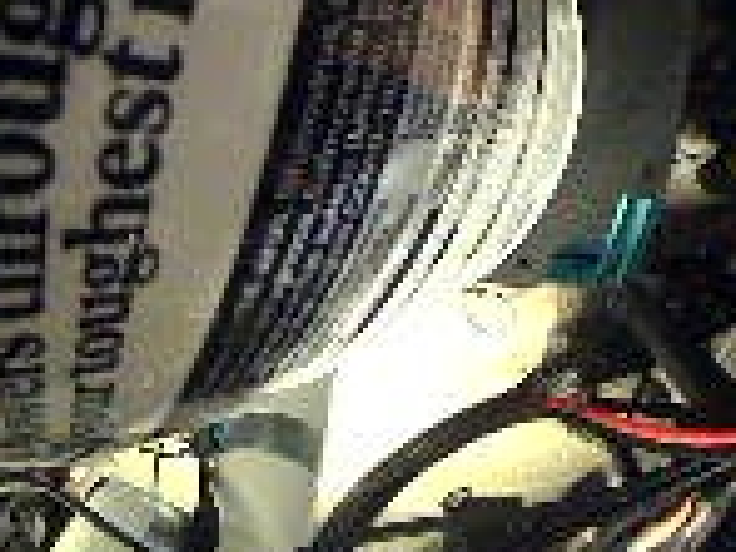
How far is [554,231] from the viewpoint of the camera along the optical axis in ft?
1.022

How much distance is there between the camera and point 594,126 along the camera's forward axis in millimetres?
266

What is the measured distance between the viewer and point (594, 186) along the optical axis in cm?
29.2

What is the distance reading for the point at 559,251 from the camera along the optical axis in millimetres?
322

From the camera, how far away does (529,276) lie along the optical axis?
33.2 cm

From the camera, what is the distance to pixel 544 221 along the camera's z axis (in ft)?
1.007

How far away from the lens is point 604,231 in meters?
0.314

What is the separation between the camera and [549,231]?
12.25 inches
